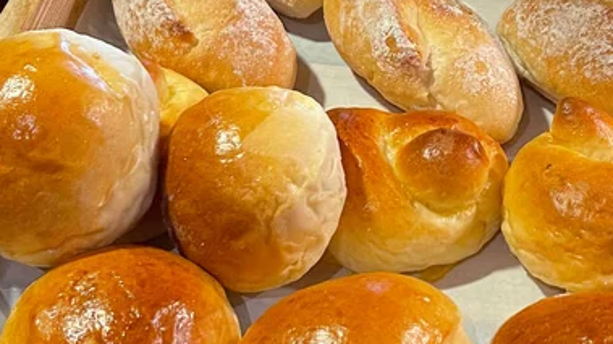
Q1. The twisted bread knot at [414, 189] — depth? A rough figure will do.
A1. Roughly 56 cm.

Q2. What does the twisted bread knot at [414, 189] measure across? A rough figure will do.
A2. Roughly 7 cm.

